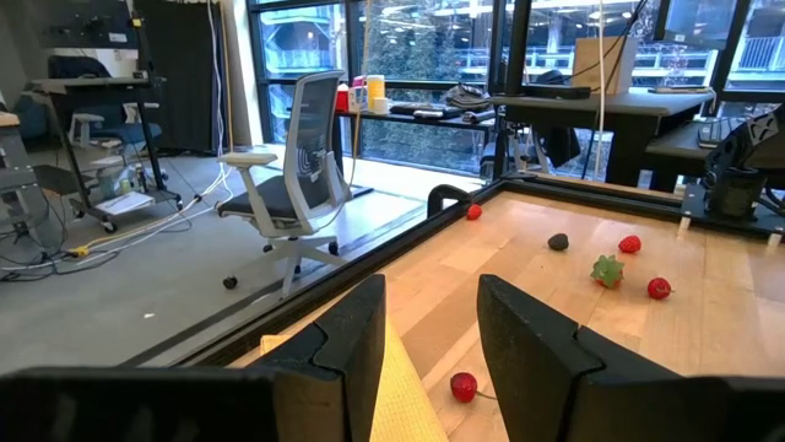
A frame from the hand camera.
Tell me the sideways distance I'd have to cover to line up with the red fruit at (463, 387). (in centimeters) 4.2 centimeters right.
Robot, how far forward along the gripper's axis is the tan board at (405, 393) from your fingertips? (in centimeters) Roughly 14.3 centimeters ahead of the tips.
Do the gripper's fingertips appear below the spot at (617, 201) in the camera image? Yes.
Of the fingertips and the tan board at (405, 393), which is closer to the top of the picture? The fingertips are nearer the top of the picture than the tan board at (405, 393).
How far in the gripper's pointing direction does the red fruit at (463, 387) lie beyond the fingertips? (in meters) Around 0.153 meters to go.
